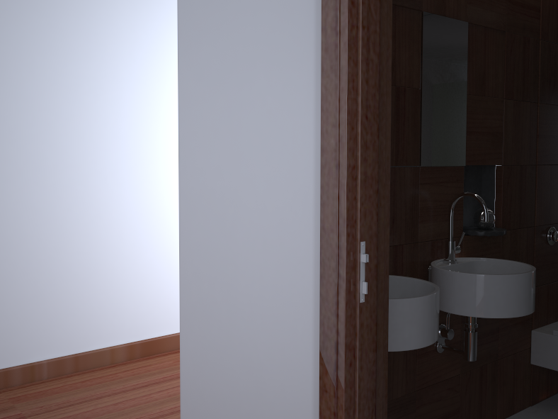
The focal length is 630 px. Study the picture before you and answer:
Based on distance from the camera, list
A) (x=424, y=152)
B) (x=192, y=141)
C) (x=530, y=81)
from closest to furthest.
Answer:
1. (x=192, y=141)
2. (x=424, y=152)
3. (x=530, y=81)

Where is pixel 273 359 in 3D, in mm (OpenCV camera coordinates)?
(-14, 397, 1683)

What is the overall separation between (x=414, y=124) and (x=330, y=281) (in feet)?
4.33

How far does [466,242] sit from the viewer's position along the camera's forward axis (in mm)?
2834

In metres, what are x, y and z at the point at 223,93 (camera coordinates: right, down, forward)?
(-0.16, -0.33, 1.80)

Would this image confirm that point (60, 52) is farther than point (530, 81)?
Yes

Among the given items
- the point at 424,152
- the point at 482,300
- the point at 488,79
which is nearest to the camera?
the point at 482,300

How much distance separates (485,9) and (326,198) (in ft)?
6.09

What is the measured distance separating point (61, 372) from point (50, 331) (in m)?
0.26

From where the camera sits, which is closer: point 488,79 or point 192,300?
point 192,300

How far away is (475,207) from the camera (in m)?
3.06

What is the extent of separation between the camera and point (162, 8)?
13.3ft

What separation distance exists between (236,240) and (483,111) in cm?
160

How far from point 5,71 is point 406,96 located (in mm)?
2276

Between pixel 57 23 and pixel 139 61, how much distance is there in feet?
1.78

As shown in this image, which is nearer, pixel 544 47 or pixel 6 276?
pixel 544 47

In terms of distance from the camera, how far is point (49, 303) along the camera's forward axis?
3.75 meters

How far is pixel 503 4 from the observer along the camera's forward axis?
2902 mm

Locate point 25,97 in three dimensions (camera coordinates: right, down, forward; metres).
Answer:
(-1.43, -0.63, 3.58)

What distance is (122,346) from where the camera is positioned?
403 centimetres

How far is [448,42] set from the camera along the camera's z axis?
265 centimetres

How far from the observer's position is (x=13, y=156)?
3564mm

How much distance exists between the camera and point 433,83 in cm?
261
